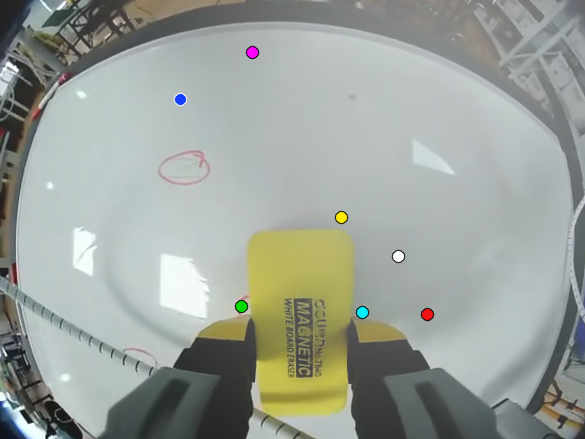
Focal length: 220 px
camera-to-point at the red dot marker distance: 4.8 inches
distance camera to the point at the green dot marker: 4.9 inches
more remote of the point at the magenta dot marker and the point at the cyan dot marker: The point at the magenta dot marker
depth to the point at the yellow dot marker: 5.1 inches
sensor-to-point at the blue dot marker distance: 5.6 inches
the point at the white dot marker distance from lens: 5.0 inches
